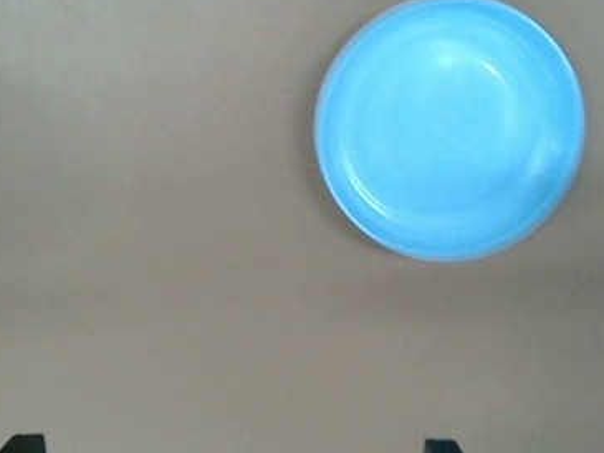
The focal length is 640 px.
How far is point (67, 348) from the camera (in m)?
0.581
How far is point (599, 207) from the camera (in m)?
0.510
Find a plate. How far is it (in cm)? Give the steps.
Location: (450, 126)
Endpoints: (315, 127), (583, 127)
Size in the image = 583 - 315 = 268 px
Real size: about 20.0 cm
Distance from the camera = focal length * real size / size in the image = 640 * 20.0 / 268 = 47.8 cm
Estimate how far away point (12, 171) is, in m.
0.546
